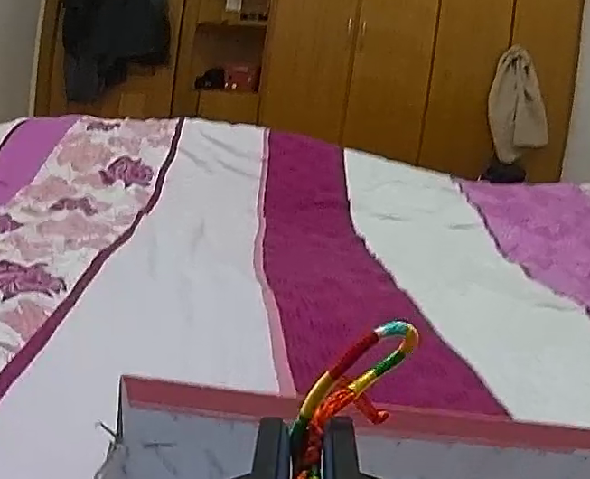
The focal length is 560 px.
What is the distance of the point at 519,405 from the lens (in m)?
0.422

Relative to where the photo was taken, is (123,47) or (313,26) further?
(123,47)

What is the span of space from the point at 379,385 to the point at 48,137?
0.999m

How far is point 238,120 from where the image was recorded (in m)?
2.727

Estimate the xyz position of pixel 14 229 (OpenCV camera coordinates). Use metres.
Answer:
(-0.392, -0.023, 0.709)

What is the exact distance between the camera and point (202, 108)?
2.832 m

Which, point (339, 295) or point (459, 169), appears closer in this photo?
point (339, 295)

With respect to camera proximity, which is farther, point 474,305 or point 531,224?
point 531,224

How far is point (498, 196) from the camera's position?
124.7cm

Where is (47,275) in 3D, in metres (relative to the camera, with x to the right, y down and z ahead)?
(-0.268, 0.034, 0.559)

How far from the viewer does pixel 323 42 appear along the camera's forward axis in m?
2.501

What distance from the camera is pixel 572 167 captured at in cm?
257.1

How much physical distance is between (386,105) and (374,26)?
1.272ft

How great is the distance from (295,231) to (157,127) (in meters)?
0.485

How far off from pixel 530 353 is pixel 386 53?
7.348ft

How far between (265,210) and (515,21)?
2147 millimetres

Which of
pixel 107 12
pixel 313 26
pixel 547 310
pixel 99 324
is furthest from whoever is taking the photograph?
pixel 107 12

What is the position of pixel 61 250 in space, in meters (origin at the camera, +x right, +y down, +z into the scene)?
(-0.290, 0.009, 0.650)

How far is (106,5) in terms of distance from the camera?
2757mm

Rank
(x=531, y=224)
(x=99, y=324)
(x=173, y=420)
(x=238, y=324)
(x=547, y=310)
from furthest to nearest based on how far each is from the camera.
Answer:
(x=531, y=224) > (x=547, y=310) > (x=238, y=324) > (x=99, y=324) > (x=173, y=420)

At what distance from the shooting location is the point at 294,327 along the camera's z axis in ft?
1.712

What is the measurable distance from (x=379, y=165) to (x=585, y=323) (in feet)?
2.271

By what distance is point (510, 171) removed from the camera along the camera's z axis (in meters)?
2.585
